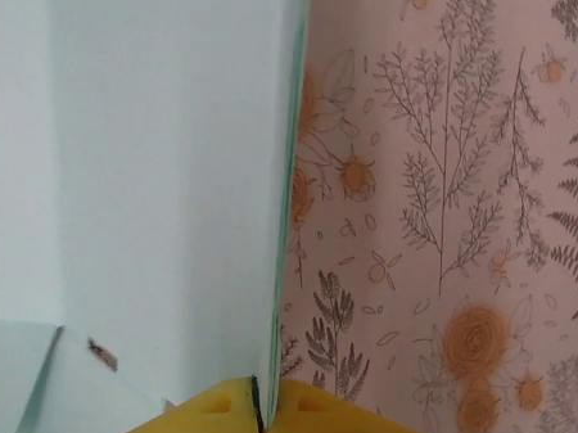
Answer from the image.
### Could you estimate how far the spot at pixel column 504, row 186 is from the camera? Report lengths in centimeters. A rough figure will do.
28

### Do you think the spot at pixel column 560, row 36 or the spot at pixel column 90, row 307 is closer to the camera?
spot at pixel column 90, row 307

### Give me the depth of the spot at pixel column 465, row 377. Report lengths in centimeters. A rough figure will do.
28

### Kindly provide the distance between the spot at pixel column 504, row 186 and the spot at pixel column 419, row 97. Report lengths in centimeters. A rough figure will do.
7

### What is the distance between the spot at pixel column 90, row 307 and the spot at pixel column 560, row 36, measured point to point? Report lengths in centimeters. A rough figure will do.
28

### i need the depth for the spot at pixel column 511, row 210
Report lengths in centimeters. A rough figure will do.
28

